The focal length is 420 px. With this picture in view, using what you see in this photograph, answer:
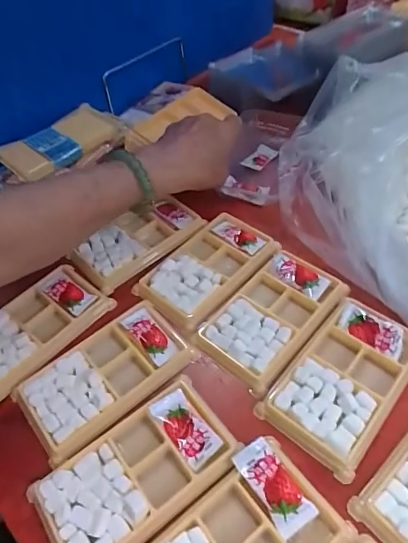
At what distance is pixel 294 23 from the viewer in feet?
2.794

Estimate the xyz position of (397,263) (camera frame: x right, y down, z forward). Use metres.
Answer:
(0.179, -0.007, 0.384)

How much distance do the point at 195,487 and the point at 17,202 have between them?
0.860 ft

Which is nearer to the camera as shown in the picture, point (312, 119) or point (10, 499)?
point (10, 499)

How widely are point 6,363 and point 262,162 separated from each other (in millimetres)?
362

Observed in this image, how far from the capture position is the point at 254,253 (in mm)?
421

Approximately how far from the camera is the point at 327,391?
31.7 centimetres

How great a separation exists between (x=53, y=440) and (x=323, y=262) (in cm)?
28.7

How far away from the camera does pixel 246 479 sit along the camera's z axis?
27.9 centimetres

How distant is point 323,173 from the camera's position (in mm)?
436

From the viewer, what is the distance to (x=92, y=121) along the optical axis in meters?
0.513

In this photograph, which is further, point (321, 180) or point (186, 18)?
point (186, 18)

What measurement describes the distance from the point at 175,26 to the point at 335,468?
536mm

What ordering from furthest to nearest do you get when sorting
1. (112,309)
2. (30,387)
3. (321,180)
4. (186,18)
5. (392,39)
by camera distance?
(392,39) > (186,18) > (321,180) > (112,309) > (30,387)

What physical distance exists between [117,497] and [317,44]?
2.025 ft

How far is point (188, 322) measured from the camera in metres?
0.374

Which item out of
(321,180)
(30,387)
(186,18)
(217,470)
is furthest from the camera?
(186,18)

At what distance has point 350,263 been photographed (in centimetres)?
39.6

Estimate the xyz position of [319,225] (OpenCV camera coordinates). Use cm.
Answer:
(11.5, -4.6, 41.4)

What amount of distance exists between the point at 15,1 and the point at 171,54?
0.343 meters

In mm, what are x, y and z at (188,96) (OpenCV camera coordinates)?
(-20, -233, 554)

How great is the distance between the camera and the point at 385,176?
413 mm

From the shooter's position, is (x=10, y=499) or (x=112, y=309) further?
(x=112, y=309)
